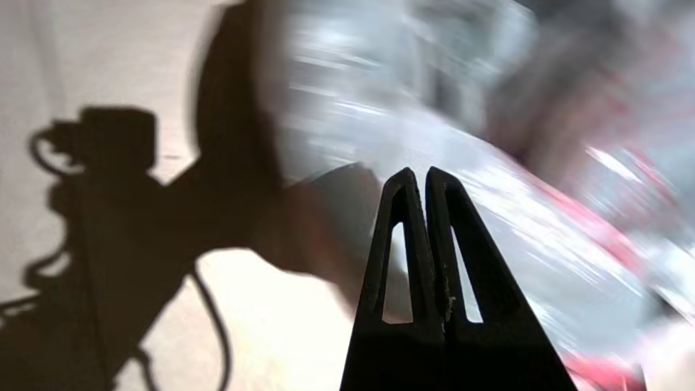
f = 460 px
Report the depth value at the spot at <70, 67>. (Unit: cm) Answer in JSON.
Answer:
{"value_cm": 39.8}
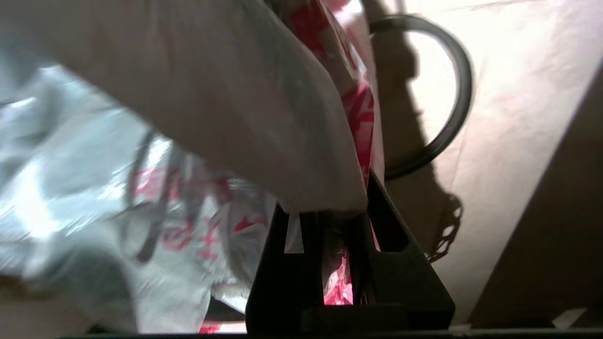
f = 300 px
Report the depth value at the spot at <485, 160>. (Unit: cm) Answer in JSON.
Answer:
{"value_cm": 53.0}
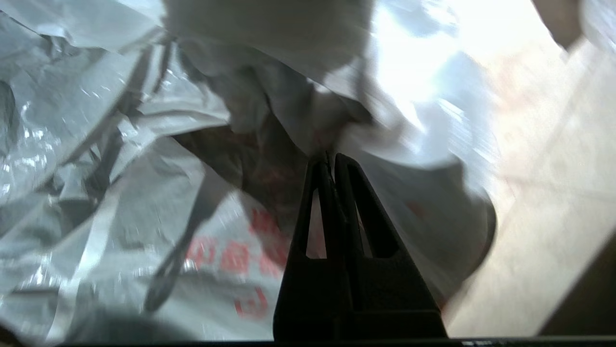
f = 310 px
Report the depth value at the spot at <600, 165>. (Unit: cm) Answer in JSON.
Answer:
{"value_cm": 43.1}
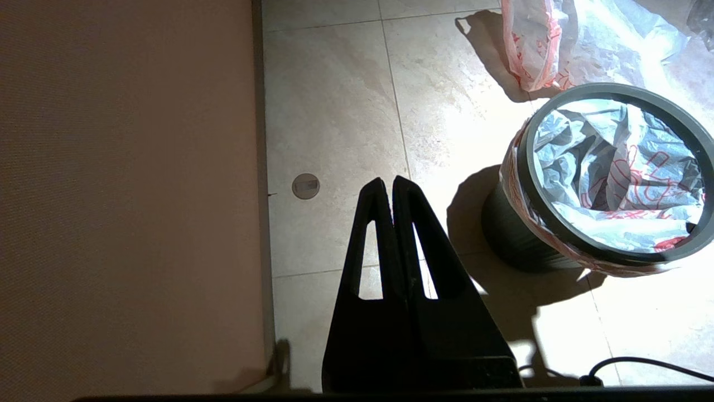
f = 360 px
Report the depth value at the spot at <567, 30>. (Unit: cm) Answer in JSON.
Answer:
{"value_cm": 67.1}
